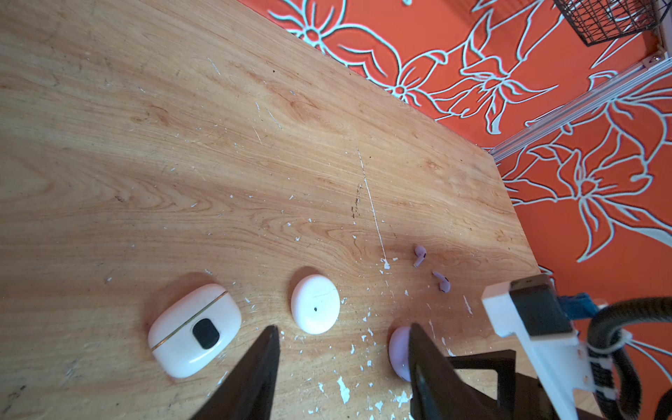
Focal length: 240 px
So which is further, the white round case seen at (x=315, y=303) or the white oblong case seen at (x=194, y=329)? the white round case
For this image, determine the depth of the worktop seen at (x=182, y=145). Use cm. approximately 22.9 cm
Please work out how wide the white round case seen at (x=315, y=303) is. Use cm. approximately 4.9 cm
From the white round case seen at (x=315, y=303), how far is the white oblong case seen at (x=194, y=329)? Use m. approximately 0.096 m
